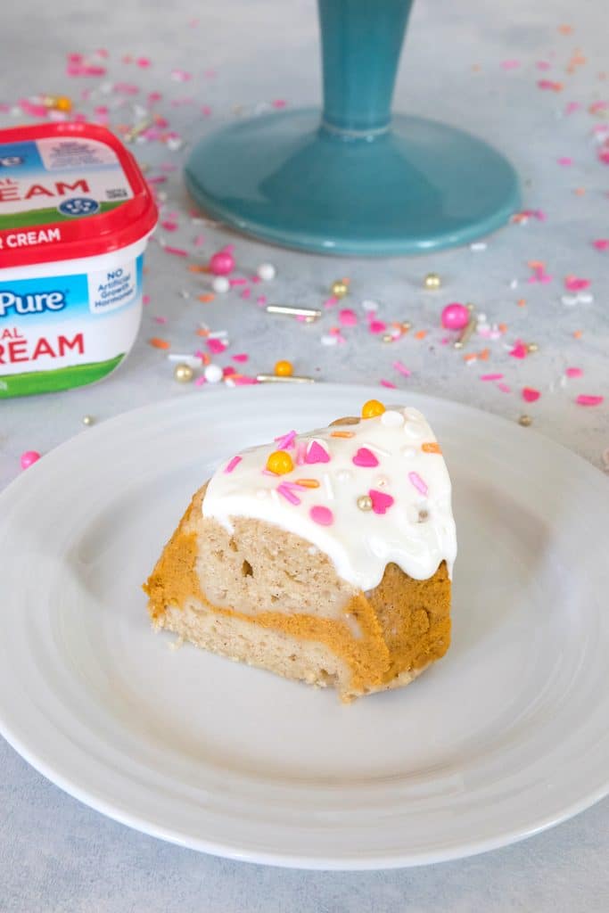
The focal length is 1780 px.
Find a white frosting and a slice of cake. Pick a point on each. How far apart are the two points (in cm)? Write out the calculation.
White frosting: at (341, 490), depth ≈ 54.6 cm
Slice of cake: at (319, 556), depth ≈ 54.0 cm
Difference in the image plane ≈ 2.1 cm
Depth difference = 54.6 - 54.0 = 0.6 cm
Total distance = sqrt(difference in the image plane^2 + depth difference^2) = sqrt(2.1^2 + 0.6^2) = 2.2 cm
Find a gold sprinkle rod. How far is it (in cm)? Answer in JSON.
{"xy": [283, 379], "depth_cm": 71.8}
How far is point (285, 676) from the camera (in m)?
0.559
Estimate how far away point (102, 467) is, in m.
0.610
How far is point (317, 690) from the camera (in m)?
0.554
